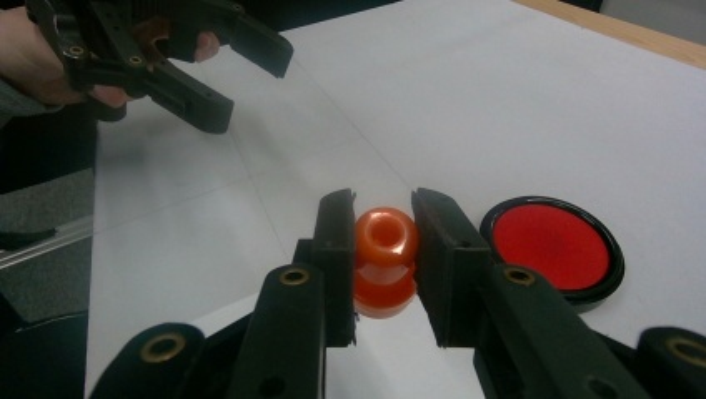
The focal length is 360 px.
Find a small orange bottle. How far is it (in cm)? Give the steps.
Location: (385, 228)
Edge pixels: (384, 316), (388, 208)
Size in pixels = √((388 - 384)² + (316 - 208)²) = 108 px
Actual size ≈ 2.9 cm
Depth = focal length · actual size / size in pixels = 360 · 2.9 / 108 = 9.7 cm
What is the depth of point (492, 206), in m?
0.226
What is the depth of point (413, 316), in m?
0.180
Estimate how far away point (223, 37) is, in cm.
23.5
